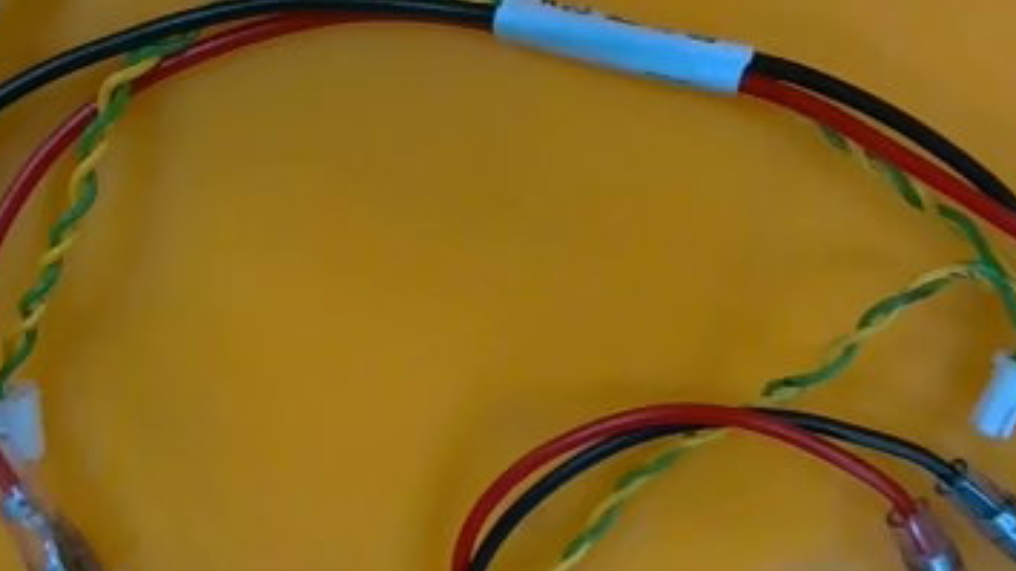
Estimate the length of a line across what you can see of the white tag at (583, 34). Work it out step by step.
Real span ≈ 2.3 cm
Opposite edges: (494, 13), (740, 71)
Span in pixels = √((740 - 494)² + (71 - 13)²) = 253 px
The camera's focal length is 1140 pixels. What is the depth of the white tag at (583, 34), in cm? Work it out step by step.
Distance from the camera = focal length × real span / span in pixels = 1140 × 2.3 / 253 = 10.4 cm
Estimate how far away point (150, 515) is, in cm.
12.6
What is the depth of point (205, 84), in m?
0.111
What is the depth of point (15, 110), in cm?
11.2
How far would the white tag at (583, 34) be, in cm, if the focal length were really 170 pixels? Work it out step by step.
Distance from the camera = focal length × real span / span in pixels = 170 × 2.3 / 253 = 1.5 cm
